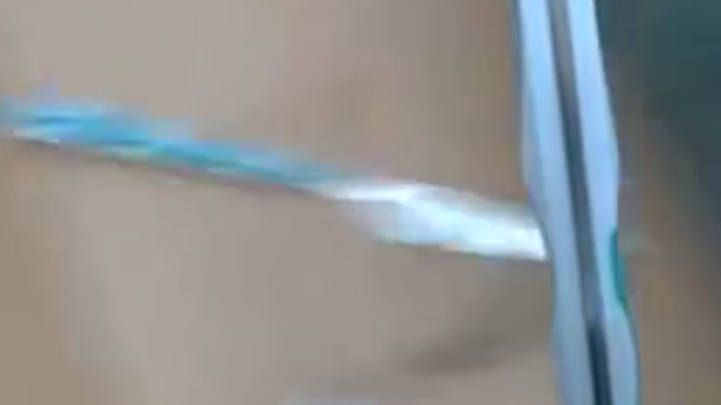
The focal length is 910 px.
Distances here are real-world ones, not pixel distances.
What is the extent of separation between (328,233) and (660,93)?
131mm

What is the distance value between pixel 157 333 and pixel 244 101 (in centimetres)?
9.4

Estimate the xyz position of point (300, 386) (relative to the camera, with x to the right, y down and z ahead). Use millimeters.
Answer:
(-20, 64, 316)

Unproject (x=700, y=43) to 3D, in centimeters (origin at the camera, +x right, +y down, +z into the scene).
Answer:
(12.3, -5.8, 31.9)

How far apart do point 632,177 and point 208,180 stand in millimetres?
159

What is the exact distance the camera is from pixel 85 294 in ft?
1.096

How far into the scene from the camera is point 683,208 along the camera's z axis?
0.324m

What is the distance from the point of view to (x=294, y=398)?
315 mm

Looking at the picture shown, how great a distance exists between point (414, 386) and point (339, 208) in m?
0.072

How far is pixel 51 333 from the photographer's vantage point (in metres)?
0.329

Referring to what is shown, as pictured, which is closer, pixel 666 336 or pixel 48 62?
pixel 666 336

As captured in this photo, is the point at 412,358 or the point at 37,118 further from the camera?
the point at 37,118

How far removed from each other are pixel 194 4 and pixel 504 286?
16.6cm

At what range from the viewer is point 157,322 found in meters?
0.329

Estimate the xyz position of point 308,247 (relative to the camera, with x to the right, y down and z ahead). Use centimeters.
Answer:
(-1.7, 1.7, 33.6)

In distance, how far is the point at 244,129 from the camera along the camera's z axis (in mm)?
355

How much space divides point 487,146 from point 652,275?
80 mm

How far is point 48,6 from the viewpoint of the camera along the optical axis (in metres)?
0.380

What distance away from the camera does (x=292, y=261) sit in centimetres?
33.4

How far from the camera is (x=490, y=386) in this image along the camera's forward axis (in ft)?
1.024
